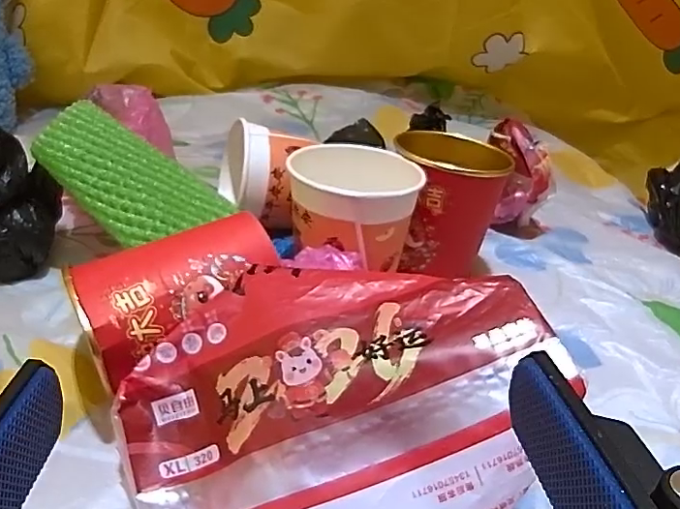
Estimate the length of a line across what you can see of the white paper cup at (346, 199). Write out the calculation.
Physical span ≈ 6.2 cm
Opposite edges: (290, 182), (409, 219)
Apparent span = √((409 - 290)² + (219 - 182)²) = 125 px
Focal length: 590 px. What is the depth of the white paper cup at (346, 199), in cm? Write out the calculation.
Depth = focal length × physical span / apparent span = 590 × 6.2 / 125 = 29.3 cm
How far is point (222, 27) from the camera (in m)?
0.639
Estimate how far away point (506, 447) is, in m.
0.158
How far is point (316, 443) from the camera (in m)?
0.171
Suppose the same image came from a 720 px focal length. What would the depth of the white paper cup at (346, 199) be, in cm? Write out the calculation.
Depth = focal length × physical span / apparent span = 720 × 6.2 / 125 = 35.7 cm
